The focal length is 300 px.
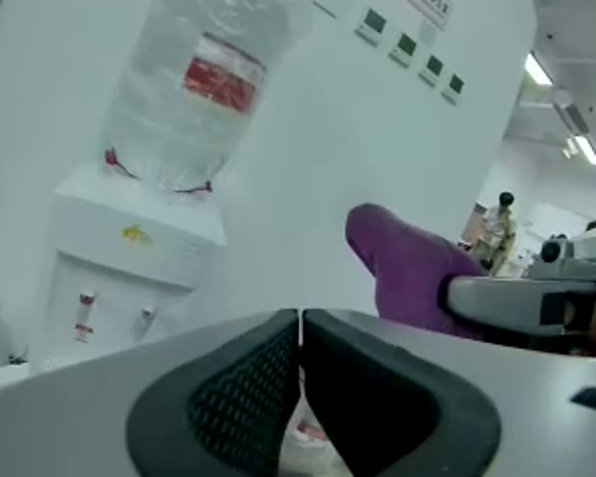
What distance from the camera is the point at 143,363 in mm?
76

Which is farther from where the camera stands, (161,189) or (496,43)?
(496,43)

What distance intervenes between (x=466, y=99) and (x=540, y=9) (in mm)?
747

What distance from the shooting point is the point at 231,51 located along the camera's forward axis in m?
0.41

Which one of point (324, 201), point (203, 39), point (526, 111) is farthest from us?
point (526, 111)

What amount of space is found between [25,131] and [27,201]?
165 mm

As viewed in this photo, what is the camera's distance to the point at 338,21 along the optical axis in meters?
0.67

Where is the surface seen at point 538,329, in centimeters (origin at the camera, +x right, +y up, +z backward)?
(14.8, -6.4, -16.5)

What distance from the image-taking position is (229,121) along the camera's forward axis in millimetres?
492

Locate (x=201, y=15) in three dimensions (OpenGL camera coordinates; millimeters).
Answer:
(-152, 338, -370)

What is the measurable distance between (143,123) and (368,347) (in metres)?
0.49

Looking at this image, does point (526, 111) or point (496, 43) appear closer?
point (496, 43)

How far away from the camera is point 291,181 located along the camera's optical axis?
0.82 metres

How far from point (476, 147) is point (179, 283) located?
114.5 centimetres

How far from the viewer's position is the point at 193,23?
0.37 metres

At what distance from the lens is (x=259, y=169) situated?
2.534ft

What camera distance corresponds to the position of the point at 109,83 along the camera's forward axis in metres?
0.54

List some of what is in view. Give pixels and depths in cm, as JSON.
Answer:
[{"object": "full inverted bottle", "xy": [191, 75], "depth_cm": 41.0}]
